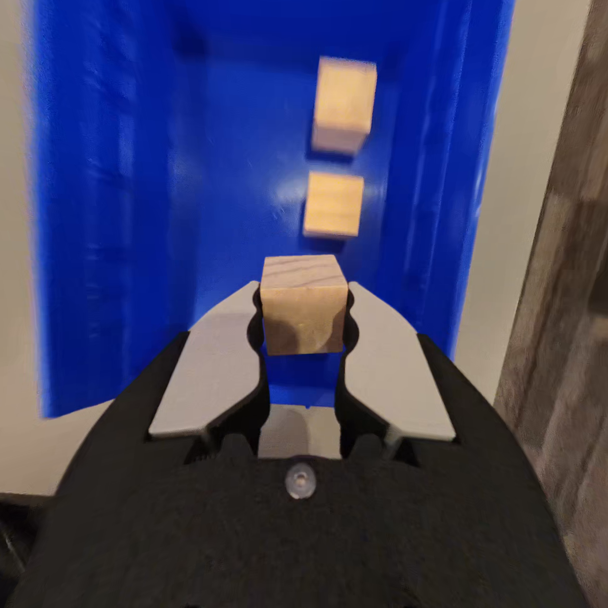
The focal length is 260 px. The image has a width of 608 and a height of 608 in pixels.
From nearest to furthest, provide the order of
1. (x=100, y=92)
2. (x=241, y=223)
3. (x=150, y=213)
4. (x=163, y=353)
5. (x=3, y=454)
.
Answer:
(x=163, y=353) → (x=100, y=92) → (x=150, y=213) → (x=241, y=223) → (x=3, y=454)

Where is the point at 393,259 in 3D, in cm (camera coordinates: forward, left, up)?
(20.0, -7.0, 3.5)

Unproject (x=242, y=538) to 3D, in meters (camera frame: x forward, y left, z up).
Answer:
(0.042, 0.010, -0.039)

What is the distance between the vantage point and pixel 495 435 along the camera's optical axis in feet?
0.200

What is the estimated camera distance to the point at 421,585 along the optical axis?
38mm

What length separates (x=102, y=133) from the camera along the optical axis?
5.75 inches

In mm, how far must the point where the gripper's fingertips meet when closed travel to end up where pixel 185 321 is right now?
139

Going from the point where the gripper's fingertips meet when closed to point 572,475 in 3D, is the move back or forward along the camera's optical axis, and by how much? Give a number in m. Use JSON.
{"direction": "forward", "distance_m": 0.956}

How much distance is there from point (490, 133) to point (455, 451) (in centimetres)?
14.5

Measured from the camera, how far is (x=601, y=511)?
1.128 metres

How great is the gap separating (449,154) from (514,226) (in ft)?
0.448

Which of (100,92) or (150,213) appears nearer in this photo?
(100,92)

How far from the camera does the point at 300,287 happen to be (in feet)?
0.372

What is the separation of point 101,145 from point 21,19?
17.4cm

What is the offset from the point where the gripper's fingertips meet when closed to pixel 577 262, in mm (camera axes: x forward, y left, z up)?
(823, -1035, 146)

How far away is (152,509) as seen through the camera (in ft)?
0.148

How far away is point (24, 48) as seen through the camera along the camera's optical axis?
0.201 metres

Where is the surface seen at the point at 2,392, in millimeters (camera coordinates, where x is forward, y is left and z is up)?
(236, 279, -82)

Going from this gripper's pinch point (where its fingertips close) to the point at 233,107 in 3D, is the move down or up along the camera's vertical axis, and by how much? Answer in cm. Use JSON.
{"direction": "up", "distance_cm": 15.1}

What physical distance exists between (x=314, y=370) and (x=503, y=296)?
19.1 cm

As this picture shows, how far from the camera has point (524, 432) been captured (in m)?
1.066

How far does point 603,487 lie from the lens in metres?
1.111

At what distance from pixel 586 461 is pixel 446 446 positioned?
1688 millimetres

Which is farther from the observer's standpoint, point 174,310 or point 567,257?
point 567,257

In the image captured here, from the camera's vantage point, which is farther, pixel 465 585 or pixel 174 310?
pixel 174 310

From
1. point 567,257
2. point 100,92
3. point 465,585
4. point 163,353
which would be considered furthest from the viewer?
point 567,257
